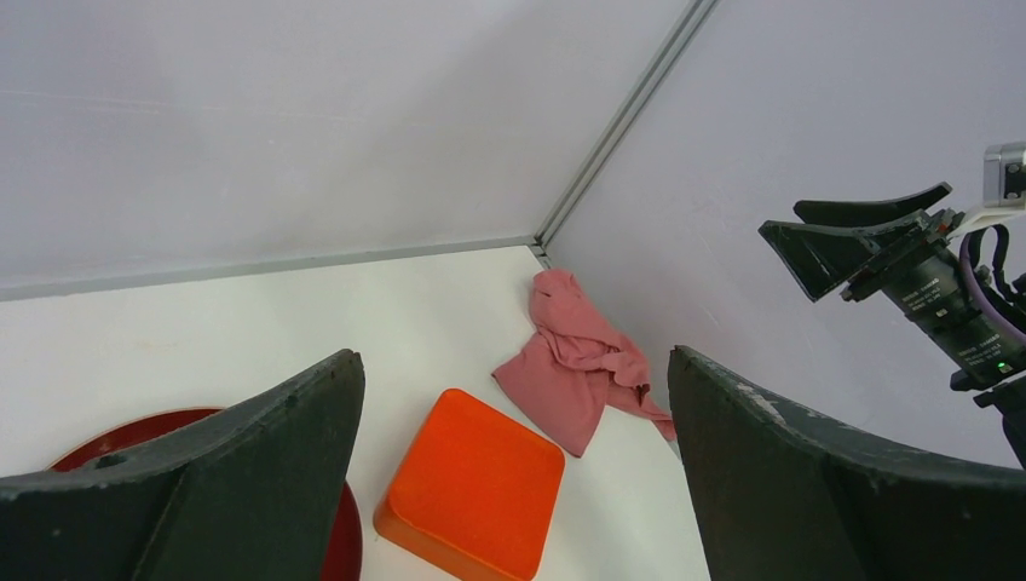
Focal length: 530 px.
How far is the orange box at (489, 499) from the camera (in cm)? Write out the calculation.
Actual size ≈ 18.4 cm
Edges: (407, 455), (547, 531)
Size in the image = √((547 − 407)² + (531 − 455)²) = 159 px
Depth = focal length × actual size ÷ size in the image = 530 × 18.4 ÷ 159 = 61.3 cm
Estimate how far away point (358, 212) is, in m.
0.787
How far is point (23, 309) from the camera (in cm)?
56.2
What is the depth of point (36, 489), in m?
0.049
